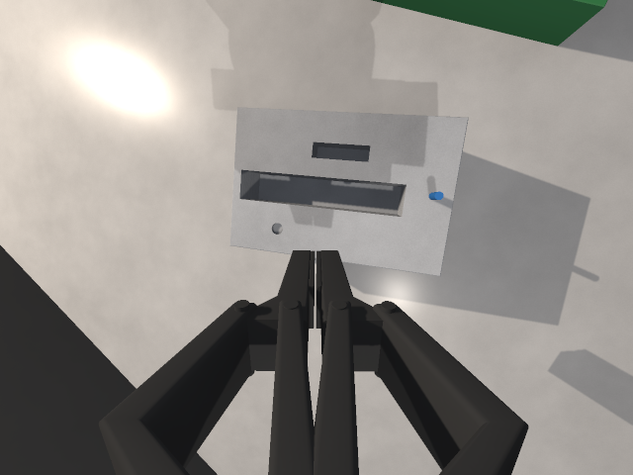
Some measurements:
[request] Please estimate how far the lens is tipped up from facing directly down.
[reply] 14 degrees.
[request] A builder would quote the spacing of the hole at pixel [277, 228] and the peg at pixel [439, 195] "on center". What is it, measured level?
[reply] 10 cm.
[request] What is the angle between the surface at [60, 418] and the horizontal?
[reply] 90 degrees.
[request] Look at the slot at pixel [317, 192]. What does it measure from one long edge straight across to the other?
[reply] 2 cm.
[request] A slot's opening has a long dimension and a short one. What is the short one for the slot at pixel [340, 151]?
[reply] 1 cm.
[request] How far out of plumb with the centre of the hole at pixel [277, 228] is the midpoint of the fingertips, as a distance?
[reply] 4 cm.
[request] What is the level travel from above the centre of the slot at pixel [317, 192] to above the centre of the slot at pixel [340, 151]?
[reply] 3 cm.
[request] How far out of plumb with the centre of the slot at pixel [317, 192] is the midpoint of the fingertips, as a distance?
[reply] 4 cm.
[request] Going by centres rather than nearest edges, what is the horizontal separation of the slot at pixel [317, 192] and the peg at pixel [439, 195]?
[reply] 7 cm.
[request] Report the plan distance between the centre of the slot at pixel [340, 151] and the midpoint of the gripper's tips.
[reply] 7 cm.
